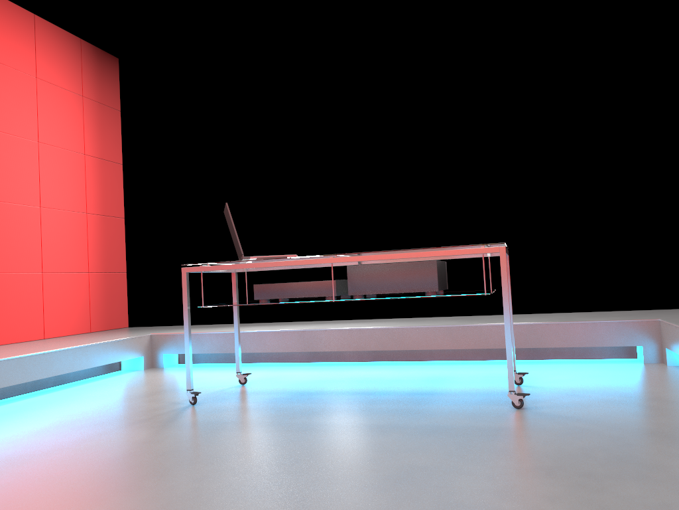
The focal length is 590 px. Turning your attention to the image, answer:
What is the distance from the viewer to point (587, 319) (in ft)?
12.0

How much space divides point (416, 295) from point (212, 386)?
4.59 feet

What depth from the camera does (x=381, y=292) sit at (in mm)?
2768

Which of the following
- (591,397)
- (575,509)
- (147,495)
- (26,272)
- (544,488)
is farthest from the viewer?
(26,272)

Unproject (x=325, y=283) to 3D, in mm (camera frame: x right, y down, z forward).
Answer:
(-66, 137, 2851)

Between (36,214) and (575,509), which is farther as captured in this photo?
(36,214)

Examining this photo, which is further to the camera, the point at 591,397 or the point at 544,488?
the point at 591,397

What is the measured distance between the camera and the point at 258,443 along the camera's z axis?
212 cm

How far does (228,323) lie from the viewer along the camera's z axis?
5.08 metres

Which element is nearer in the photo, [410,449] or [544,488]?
[544,488]

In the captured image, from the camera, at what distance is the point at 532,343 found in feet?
11.7

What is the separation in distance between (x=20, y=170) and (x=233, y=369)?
216 cm

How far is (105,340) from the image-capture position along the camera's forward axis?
13.2ft

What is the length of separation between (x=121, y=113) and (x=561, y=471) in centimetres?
502

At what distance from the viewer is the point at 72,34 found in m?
4.94

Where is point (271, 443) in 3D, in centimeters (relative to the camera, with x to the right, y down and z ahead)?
(-24, 67, 210)

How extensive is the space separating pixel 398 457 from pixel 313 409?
83 centimetres

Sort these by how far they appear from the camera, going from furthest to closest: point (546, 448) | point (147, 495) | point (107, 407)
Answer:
point (107, 407) → point (546, 448) → point (147, 495)

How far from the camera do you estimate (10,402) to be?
3241mm

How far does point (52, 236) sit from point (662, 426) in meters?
4.26

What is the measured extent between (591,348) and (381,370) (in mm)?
1312

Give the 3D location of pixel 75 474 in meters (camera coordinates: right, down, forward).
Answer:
(-0.83, 0.69, 1.86)

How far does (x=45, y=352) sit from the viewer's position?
3406 mm
